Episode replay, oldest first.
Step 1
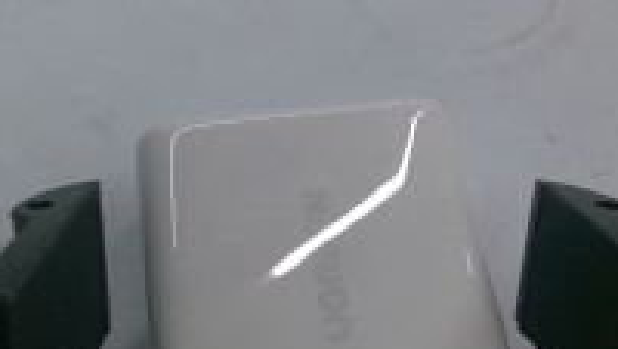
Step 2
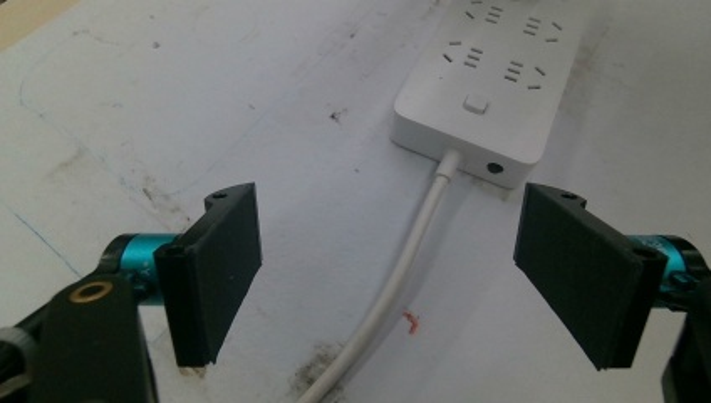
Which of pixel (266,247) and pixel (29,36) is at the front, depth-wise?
pixel (266,247)
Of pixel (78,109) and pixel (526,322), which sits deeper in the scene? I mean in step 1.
pixel (78,109)
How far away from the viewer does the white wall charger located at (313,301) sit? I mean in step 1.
approximately 78 mm
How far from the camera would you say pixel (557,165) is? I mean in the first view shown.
approximately 130 mm
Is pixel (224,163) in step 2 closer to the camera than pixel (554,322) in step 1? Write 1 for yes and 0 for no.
0
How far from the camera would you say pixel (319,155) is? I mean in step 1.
approximately 87 mm
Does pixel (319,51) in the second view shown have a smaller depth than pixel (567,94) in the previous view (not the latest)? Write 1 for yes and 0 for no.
0
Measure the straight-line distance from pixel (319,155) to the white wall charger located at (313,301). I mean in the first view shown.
approximately 19 mm
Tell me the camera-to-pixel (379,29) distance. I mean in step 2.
approximately 276 mm
